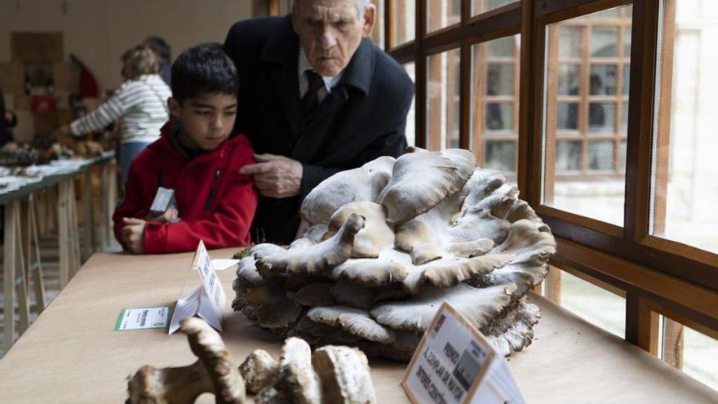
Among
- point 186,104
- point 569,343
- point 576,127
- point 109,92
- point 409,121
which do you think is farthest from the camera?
point 109,92

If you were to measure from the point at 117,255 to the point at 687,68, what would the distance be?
1.34 m

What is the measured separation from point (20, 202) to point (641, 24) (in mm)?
3518

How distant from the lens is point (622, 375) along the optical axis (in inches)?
35.6

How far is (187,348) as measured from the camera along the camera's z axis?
103 centimetres

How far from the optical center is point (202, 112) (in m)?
1.83

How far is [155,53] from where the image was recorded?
517 centimetres

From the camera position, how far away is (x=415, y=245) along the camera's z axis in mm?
962

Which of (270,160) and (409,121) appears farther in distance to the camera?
(409,121)

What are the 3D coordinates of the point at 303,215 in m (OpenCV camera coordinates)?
(-0.08, 0.02, 1.11)

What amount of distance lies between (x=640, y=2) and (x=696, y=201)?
0.99 ft

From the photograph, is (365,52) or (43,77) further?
(43,77)

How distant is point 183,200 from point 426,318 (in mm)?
1179

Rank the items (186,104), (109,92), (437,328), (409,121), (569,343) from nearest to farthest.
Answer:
(437,328) → (569,343) → (186,104) → (409,121) → (109,92)

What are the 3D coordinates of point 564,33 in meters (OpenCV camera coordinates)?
(0.39, -0.32, 1.38)

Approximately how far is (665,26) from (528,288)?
1.45 feet

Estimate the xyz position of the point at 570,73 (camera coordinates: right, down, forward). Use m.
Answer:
(0.42, -0.25, 1.43)

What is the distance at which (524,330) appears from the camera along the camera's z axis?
3.19 ft

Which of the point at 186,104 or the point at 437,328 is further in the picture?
the point at 186,104

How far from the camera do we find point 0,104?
569cm

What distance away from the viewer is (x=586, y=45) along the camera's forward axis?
1363 mm

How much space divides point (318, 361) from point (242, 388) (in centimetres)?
9

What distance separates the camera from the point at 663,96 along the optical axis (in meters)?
1.07
